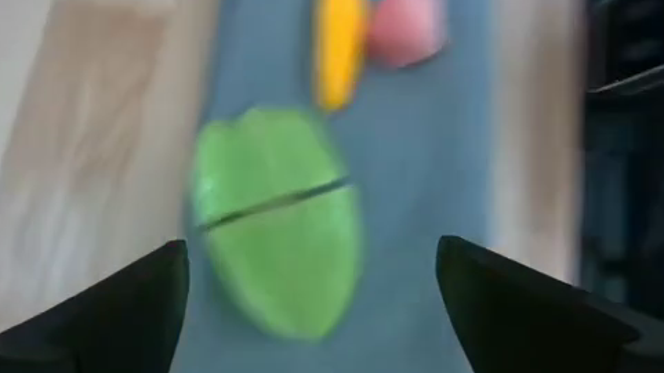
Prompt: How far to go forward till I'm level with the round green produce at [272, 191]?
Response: 3.4 cm along the approach axis.

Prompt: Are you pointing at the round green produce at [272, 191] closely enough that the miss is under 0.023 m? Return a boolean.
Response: true

